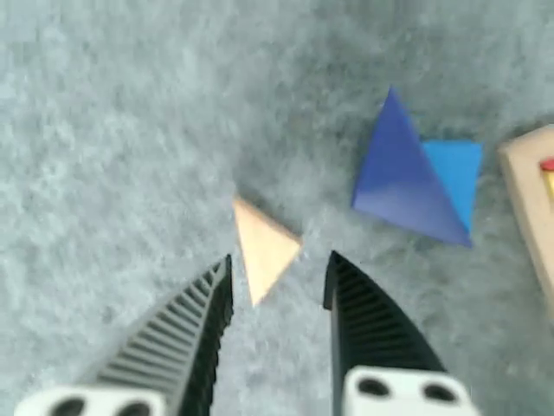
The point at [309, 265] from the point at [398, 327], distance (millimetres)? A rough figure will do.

77 millimetres

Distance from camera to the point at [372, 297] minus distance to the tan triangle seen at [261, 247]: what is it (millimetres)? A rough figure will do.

-54 millimetres.

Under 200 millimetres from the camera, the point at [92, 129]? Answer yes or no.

Yes.

